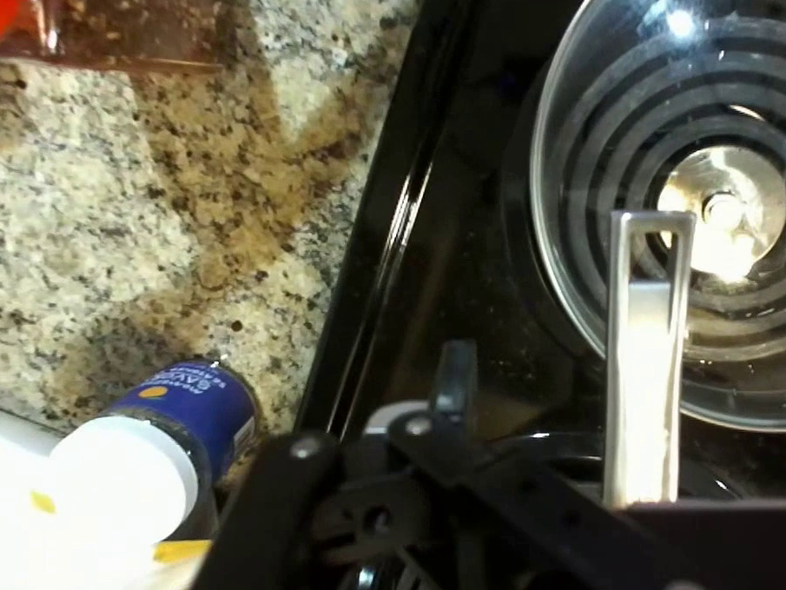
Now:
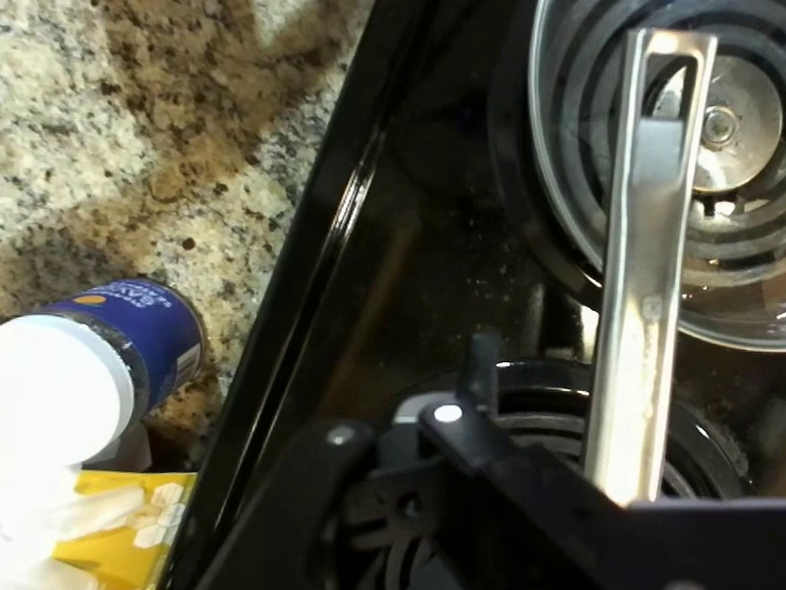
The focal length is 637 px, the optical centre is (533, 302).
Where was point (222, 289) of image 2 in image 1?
[270, 364]
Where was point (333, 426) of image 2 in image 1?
on the gripper
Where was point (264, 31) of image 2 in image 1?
[289, 130]
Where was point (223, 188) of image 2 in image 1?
[264, 274]
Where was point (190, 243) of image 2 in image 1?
[238, 325]
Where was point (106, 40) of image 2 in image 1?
[149, 150]
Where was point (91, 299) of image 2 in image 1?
[154, 391]
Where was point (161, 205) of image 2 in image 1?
[209, 293]
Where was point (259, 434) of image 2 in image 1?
hidden
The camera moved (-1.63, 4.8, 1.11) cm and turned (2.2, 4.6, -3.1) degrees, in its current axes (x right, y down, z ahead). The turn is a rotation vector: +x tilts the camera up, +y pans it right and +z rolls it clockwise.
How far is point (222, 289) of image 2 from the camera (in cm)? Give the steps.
In image 1: (270, 364)
Lens distortion: small
Without the rotation = (270, 364) rotated by (-2.2, -4.6, 3.1) degrees = (203, 375)
Parallax in y = 375 − 289 = 86 px
Pixels from centre = 375 − 302 = 73 px
Depth = (focal length × move down − pixels from centre × move ahead) ÷ parallax = (637 × 4.8 − 73 × 1.11) ÷ 86 = (3057.6 − 81.03) ÷ 86 = 2976.57 ÷ 86 = 34.6 cm
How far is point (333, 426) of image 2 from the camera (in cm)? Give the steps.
In image 1: it moves with the camera, so can't triangulate
Estimated depth ≈ 11.0 cm
